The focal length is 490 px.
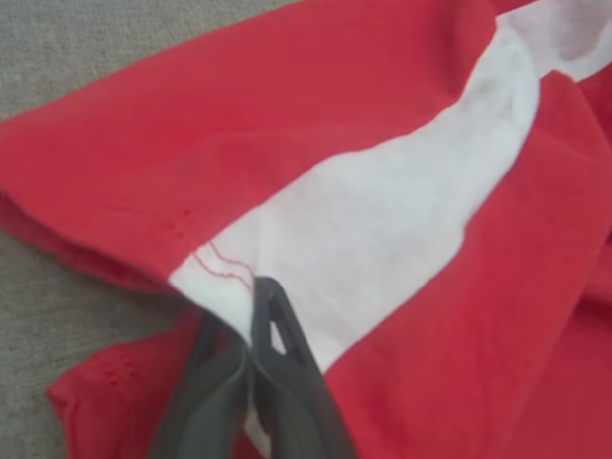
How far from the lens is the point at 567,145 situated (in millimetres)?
164

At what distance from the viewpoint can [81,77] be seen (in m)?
0.150

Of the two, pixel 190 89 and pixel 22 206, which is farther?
pixel 190 89

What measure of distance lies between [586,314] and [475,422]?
0.067m

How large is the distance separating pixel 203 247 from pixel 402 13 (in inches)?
5.09

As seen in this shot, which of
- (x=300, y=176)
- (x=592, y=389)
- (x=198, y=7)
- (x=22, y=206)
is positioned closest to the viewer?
(x=22, y=206)

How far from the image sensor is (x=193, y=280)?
9.5 cm

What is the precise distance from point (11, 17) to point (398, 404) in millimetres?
164

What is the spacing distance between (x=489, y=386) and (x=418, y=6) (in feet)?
0.453

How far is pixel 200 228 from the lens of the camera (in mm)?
106

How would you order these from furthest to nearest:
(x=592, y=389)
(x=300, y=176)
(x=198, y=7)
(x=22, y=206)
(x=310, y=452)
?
(x=198, y=7)
(x=592, y=389)
(x=300, y=176)
(x=22, y=206)
(x=310, y=452)

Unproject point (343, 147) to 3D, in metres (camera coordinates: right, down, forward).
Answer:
(0.010, -0.023, 0.137)

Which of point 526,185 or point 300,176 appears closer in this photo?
point 300,176

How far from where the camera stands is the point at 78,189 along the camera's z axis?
0.362 feet

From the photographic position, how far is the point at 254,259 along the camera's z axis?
0.353 feet

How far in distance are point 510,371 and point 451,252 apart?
3.3 centimetres

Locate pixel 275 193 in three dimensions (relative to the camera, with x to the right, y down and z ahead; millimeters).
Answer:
(-8, -9, 121)

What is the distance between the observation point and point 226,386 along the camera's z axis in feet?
0.241

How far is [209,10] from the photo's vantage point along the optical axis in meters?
0.196

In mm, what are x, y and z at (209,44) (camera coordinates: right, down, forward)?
(-31, -60, 158)

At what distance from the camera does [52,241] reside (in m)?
0.115

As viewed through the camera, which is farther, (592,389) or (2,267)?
(592,389)

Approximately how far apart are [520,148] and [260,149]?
84 mm
